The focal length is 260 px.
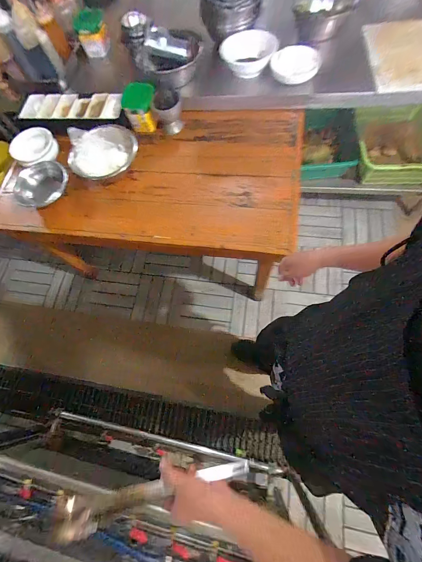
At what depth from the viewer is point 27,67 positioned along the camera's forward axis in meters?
1.15

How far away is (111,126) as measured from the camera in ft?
3.31

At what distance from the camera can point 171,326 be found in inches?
62.23

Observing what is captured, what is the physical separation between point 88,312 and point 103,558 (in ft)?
4.26

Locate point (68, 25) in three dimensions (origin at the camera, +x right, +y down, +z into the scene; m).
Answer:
(-0.634, -1.134, 1.132)

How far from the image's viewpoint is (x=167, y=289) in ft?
5.34

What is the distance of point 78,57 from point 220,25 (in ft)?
2.27

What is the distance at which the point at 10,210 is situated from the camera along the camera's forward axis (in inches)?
38.35

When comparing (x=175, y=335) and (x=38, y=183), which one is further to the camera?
(x=175, y=335)

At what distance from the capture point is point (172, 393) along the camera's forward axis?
146.7 centimetres

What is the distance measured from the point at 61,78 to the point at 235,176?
1006mm

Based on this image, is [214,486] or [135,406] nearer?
[214,486]

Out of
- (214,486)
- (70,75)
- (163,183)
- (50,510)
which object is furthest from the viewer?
(70,75)

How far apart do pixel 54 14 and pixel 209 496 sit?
174.4 cm

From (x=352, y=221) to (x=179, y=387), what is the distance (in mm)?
1521

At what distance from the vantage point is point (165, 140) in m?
1.09

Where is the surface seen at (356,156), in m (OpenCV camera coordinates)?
(0.906, -0.781, 1.662)

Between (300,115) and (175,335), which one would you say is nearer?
(300,115)

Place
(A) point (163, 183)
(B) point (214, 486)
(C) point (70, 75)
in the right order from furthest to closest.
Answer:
(C) point (70, 75)
(A) point (163, 183)
(B) point (214, 486)

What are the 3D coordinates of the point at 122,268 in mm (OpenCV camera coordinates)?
(-579, -83, 1671)

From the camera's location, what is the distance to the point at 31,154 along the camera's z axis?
3.477 ft

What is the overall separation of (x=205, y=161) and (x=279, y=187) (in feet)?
1.03

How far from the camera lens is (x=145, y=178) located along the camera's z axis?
1019 millimetres
